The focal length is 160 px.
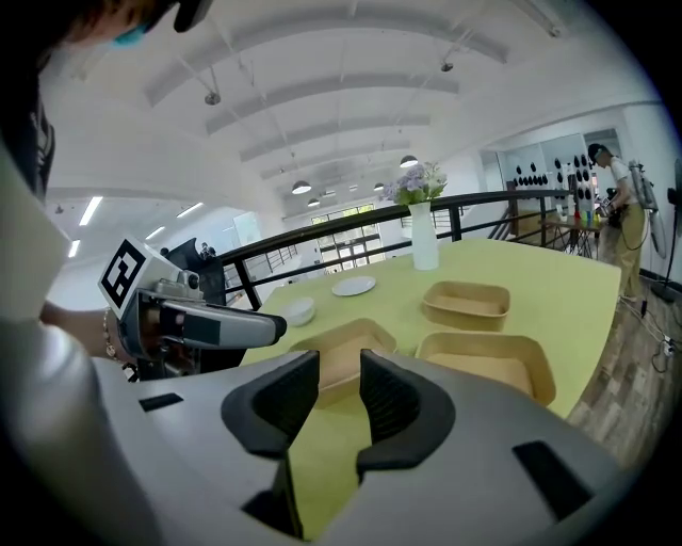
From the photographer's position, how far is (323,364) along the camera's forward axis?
0.853 ft

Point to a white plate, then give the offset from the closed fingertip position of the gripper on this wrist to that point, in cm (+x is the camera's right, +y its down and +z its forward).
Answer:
(354, 286), offset (6.2, 0.5, 44.9)

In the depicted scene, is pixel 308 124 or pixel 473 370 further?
pixel 308 124

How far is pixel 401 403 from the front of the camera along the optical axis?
6.0 centimetres

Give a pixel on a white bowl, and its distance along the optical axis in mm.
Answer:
[299, 311], 407 mm

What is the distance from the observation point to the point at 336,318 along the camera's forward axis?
1.313ft

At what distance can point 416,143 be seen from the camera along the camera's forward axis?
4.192m

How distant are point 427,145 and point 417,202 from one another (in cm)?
552.8

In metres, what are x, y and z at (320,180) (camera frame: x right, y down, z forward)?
(-0.626, -3.034, 5.072)

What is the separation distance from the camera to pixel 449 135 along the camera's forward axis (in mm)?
3159

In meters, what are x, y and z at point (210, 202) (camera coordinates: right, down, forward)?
(-2.603, -1.374, 2.623)

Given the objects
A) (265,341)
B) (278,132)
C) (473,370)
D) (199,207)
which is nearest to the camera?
(265,341)

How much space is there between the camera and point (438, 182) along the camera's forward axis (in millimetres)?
425

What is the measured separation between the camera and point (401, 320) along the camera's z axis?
32.3 cm

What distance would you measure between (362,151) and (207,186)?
4313 mm

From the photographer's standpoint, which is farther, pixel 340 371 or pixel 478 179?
pixel 478 179

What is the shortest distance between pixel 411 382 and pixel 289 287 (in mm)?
731

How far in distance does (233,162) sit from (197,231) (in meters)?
2.446

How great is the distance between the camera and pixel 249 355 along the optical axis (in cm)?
31.8
